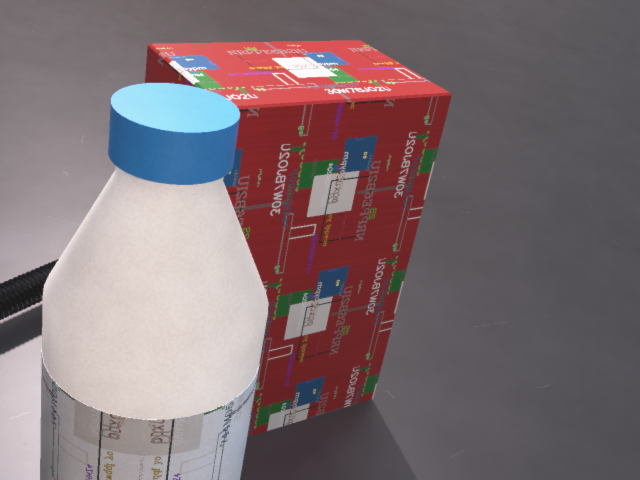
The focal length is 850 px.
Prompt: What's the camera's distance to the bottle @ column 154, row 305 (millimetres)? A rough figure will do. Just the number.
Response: 198

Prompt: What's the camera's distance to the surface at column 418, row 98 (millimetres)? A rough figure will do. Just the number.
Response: 311

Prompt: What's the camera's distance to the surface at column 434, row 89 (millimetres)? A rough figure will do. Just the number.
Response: 320

